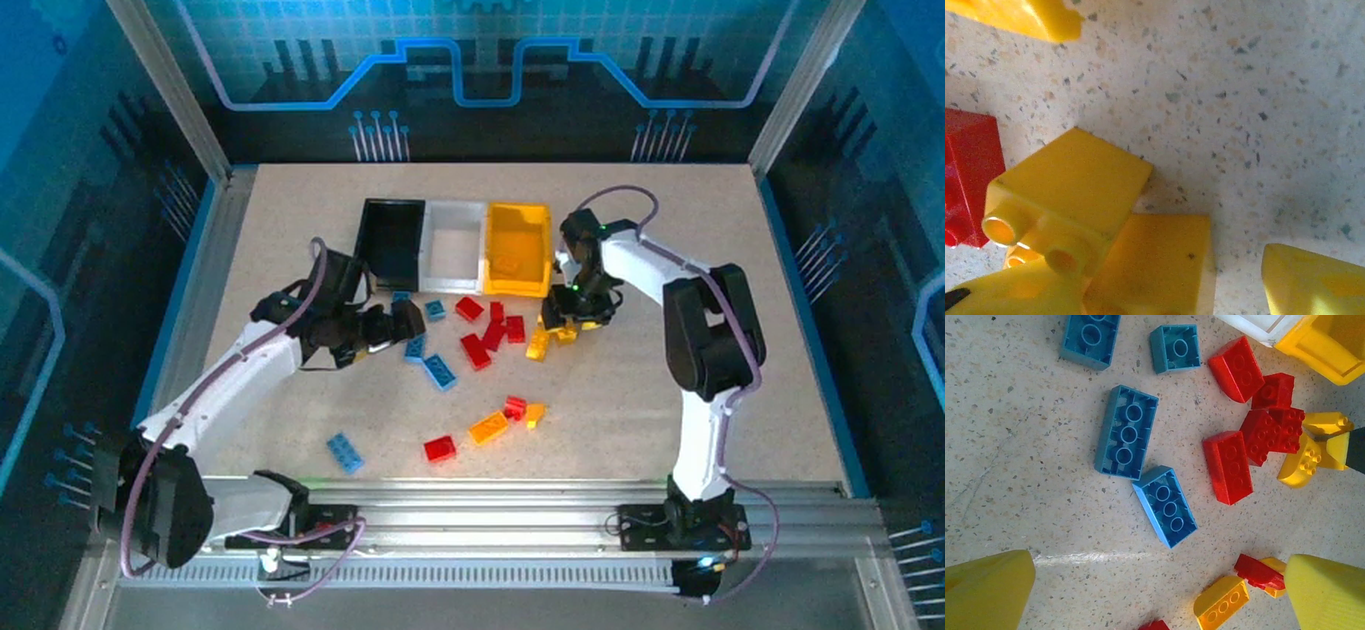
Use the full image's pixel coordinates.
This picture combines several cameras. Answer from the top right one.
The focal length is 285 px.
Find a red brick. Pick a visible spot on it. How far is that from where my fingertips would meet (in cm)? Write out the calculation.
Where the fingertips would meet: pixel (1180, 258), depth ≈ 9.3 cm
Red brick: pixel (969, 171), depth ≈ 9.7 cm
Ahead = object depth − fingertip depth = 9.7 − 9.3 = 0.4 cm
Right of the fingertips ≈ -7.3 cm
Down from the fingertips ≈ -2.8 cm
Distance = √(ahead² + right² + down²) = √(0.4² + (-7.3)² + (-2.8)²) = 7.8 cm
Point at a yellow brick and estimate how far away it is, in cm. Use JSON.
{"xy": [1154, 265], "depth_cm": 8.4}
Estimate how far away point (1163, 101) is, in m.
0.09
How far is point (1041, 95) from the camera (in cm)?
9.6
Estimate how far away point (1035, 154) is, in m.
0.08
